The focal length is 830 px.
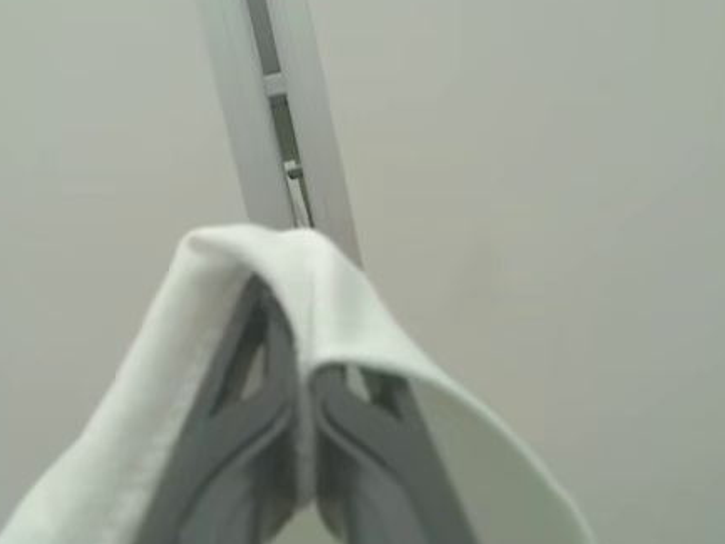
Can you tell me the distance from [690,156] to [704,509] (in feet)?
0.852

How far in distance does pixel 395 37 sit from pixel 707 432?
14.06 inches

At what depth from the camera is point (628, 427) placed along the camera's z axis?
2.035 feet

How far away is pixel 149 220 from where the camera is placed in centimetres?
60.7

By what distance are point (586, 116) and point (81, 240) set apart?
374mm

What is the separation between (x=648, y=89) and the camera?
566 mm

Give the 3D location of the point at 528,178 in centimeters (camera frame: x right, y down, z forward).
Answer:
(11.4, -6.5, 58.5)

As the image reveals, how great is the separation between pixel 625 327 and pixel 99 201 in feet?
1.271

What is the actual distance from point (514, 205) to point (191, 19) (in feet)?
0.852

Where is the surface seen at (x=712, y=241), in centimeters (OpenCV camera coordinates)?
(23.3, -2.1, 58.0)

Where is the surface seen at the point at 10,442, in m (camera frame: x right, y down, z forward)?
(-0.283, 0.138, 0.646)

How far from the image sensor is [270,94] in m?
0.570

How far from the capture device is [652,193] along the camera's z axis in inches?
22.78

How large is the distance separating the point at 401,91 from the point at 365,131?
0.037 metres

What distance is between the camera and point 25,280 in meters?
0.617

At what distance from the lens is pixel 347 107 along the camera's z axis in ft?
1.886

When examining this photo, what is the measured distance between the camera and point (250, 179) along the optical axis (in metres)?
0.594

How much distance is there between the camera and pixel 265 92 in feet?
1.866
